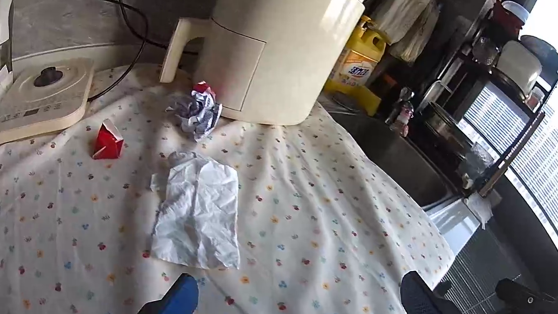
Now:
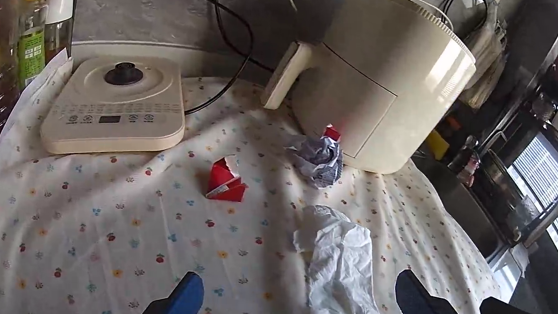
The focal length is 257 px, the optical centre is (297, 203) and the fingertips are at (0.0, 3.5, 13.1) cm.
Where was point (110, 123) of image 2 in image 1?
[31, 114]
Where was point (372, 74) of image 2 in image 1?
[238, 28]
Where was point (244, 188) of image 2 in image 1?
[121, 146]
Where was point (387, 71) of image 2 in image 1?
[252, 21]
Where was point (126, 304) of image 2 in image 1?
[23, 239]
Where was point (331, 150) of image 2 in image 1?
[200, 102]
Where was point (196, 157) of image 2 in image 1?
[92, 130]
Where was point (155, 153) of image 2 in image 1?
[61, 131]
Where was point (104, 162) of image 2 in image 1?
[26, 144]
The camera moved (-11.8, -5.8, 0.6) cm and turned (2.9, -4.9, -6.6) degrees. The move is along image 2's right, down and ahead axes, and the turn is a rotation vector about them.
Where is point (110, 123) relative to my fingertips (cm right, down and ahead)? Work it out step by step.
Match in image 1: (31, 114)
Lens distortion: too large to triangulate
Depth by eye ≈ 20.0 cm
Right of the camera ≈ -19.0 cm
Down from the camera ≈ -8.2 cm
Offset = (right, down, depth) - fingertips = (-19.0, -8.2, 20.0) - (0.0, 3.5, 13.1) = (-19.0, -11.7, 6.9) cm
Between the fingers? no
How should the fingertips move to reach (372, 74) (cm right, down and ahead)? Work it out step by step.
Match in image 1: (238, 28)
Lens distortion: too large to triangulate
Depth by eye ≈ 27.7 cm
Right of the camera ≈ 9.1 cm
Down from the camera ≈ -15.8 cm
Offset = (right, down, depth) - fingertips = (9.1, -15.8, 27.7) - (0.0, 3.5, 13.1) = (9.1, -19.3, 14.6) cm
Between the fingers? no
